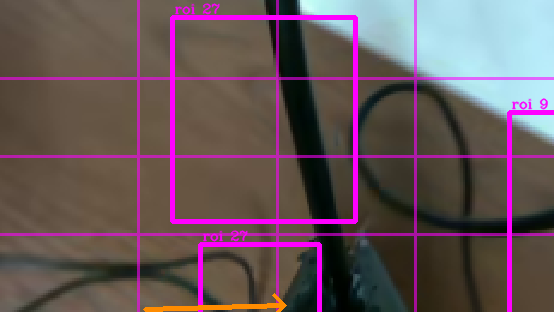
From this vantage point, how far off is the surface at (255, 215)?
approx. 37 cm

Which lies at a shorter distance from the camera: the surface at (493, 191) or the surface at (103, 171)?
the surface at (103, 171)

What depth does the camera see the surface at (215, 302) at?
approx. 34 cm

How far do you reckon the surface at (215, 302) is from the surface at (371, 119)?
approx. 22 cm

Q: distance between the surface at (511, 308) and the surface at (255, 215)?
approx. 25 cm

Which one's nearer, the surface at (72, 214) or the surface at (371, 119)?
the surface at (72, 214)

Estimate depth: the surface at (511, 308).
approx. 38 cm

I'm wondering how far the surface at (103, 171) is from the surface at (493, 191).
approx. 36 cm

